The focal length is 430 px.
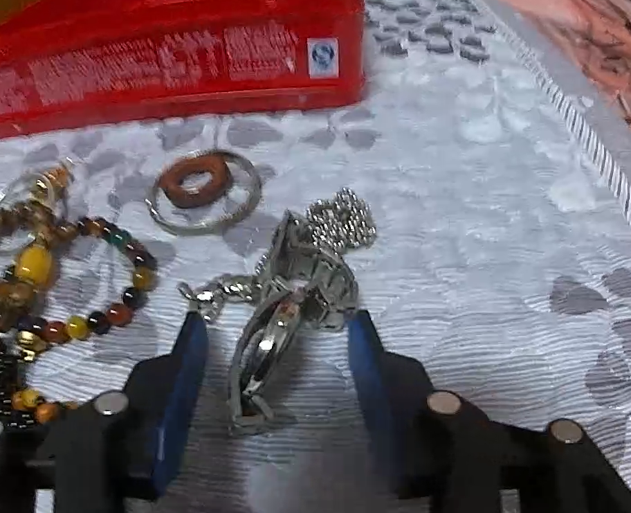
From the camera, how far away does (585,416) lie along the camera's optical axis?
0.104 meters

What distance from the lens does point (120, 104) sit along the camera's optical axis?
0.680 ft

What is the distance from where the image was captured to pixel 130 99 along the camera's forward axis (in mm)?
205

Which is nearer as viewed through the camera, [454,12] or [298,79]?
[298,79]

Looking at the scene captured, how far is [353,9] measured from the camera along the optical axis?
0.581ft

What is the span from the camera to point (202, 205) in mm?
169

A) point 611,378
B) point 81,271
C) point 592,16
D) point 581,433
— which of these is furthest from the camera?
point 592,16

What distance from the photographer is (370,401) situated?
9.2 centimetres

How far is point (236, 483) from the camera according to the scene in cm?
9.9

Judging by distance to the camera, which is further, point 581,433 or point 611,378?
point 611,378

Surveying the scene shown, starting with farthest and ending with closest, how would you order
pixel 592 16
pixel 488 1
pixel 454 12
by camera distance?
pixel 592 16 > pixel 488 1 > pixel 454 12

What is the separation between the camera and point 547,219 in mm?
160

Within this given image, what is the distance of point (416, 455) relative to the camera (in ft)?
0.229

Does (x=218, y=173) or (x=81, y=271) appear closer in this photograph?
(x=81, y=271)

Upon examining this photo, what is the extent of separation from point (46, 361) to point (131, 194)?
0.085 meters

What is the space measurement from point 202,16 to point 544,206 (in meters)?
0.178

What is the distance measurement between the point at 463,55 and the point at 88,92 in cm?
24.5

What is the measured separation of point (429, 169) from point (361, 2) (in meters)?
0.087

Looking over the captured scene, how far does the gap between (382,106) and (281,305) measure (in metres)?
0.146

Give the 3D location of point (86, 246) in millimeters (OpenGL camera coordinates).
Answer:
(-93, 3, -156)

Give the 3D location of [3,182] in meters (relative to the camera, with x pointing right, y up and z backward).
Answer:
(-0.171, 0.038, -0.187)

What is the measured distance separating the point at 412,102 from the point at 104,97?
171 millimetres

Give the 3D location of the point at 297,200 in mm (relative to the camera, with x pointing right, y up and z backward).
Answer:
(-7, 22, -170)
